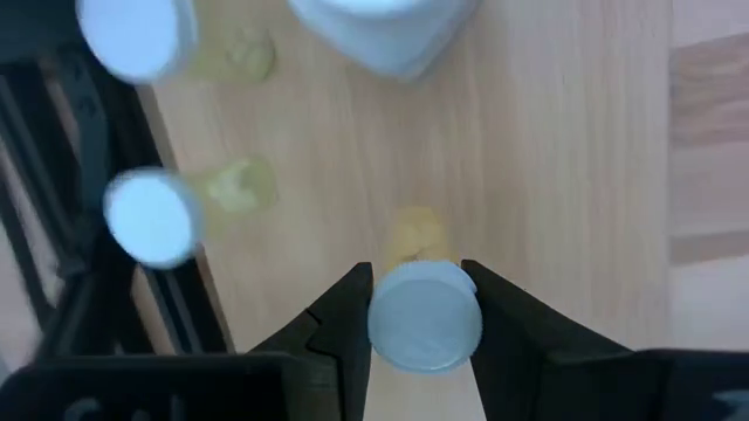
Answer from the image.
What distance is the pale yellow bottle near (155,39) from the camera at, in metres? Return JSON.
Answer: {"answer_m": 0.090}
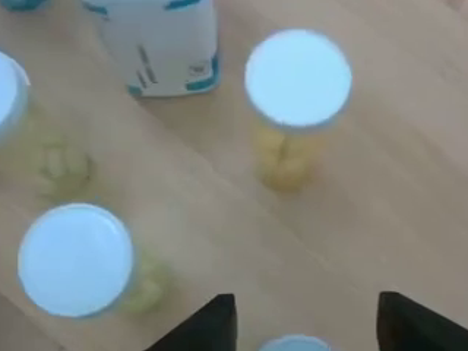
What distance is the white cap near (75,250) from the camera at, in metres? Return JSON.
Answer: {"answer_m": 0.107}
